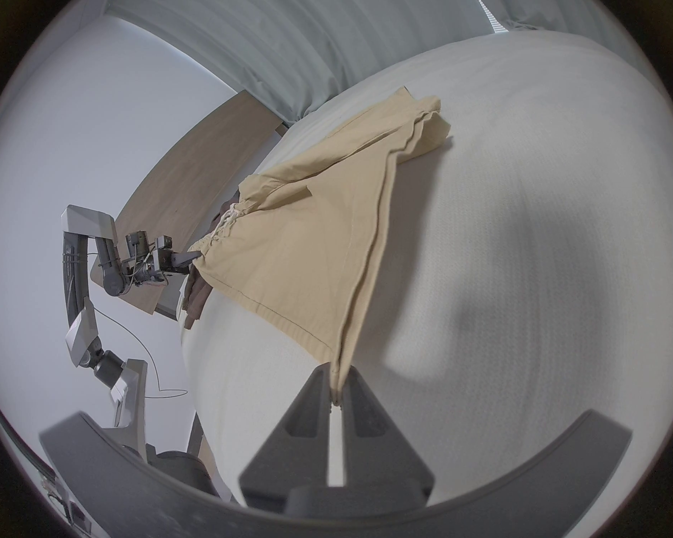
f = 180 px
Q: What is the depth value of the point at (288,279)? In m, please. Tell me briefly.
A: Looks like 0.179 m.
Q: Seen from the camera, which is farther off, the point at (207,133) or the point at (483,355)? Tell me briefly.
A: The point at (207,133), I'd say.
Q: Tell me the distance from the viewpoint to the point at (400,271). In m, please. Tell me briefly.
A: Estimated at 0.119 m.
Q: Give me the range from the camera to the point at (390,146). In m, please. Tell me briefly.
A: Looks like 0.141 m.
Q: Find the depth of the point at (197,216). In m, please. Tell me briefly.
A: 0.808 m, roughly.
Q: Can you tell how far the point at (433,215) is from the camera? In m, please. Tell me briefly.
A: 0.121 m, roughly.
